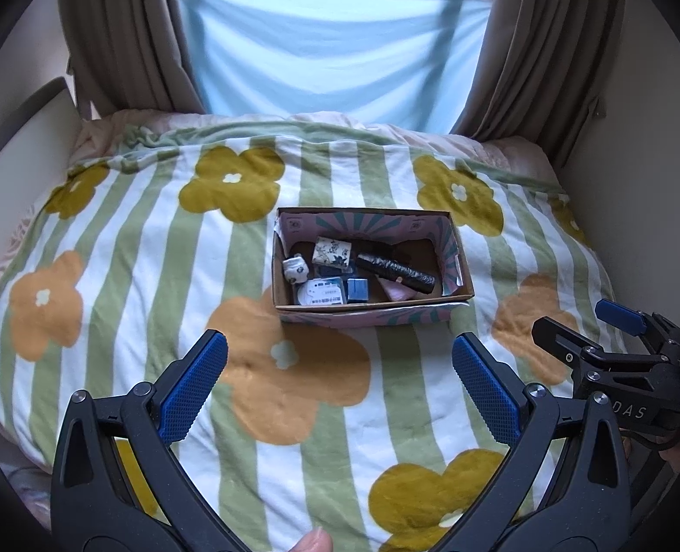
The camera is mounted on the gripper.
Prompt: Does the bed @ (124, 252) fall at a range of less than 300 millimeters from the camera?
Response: No.

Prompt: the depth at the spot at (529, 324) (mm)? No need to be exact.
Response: That's 478 millimeters.

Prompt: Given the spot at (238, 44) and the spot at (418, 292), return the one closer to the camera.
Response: Going with the spot at (418, 292).

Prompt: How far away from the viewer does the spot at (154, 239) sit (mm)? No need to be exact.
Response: The spot at (154, 239) sits about 471 millimeters away.

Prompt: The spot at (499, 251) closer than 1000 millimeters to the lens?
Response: Yes.

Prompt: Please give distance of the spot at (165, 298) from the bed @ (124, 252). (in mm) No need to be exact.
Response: About 172 millimeters, straight-line.

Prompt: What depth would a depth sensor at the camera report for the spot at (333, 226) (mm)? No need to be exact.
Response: 487 millimeters.

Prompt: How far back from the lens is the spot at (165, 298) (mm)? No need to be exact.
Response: Around 423 millimeters.

